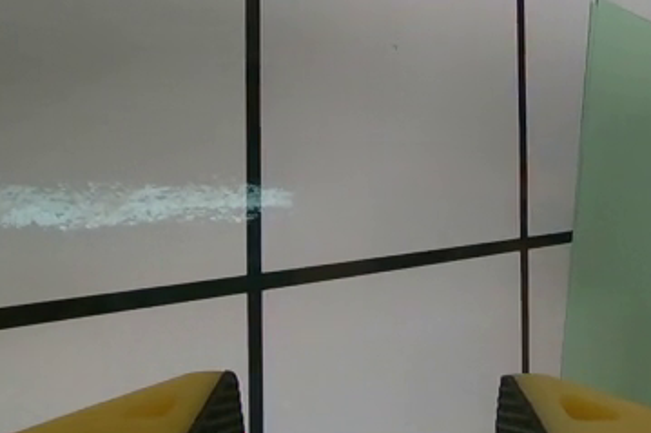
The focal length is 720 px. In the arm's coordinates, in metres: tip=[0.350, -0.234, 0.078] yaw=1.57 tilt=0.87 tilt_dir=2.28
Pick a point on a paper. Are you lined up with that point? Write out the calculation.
Paper: pixel (644, 196)
Where the gripper would land, going straight down: (139, 329)
Gap right in the image: about 0.204 m
Gap up in the image: about 0.026 m
Image right, in the arm's axes = (cos(yaw), sin(yaw)) = (cos(1.57), sin(1.57)) = (0.001, 1.000)
Image up, in the arm's axes = (-sin(yaw), cos(yaw)) = (-1.000, 0.001)
Move = gap right * image right + gap up * image up = 0.204 * (0.001, 1.000) + 0.026 * (-1.000, 0.001) = (-0.026, 0.204) m
Target = tip + move = (0.350, -0.234) + (-0.026, 0.204) = (0.324, -0.030) m
Distance to move = sqrt((-0.026)^2 + 0.204^2) = 0.206 m
Lined up (within 0.02 m)? 0.206 >= 0.02, so no
